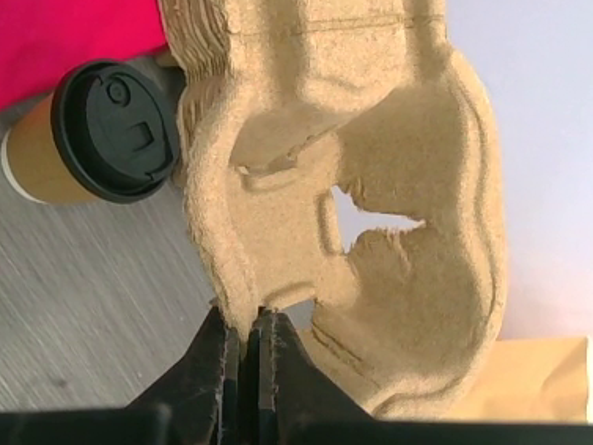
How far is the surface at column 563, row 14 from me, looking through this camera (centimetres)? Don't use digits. fifty-two centimetres
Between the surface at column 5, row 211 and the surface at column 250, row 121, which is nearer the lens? the surface at column 250, row 121
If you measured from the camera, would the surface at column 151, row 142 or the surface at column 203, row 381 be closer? the surface at column 203, row 381
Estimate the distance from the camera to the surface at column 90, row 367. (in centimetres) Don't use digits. forty-four centimetres
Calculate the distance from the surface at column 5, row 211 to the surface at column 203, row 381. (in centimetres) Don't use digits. thirty-six centimetres
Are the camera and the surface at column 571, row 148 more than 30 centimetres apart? yes
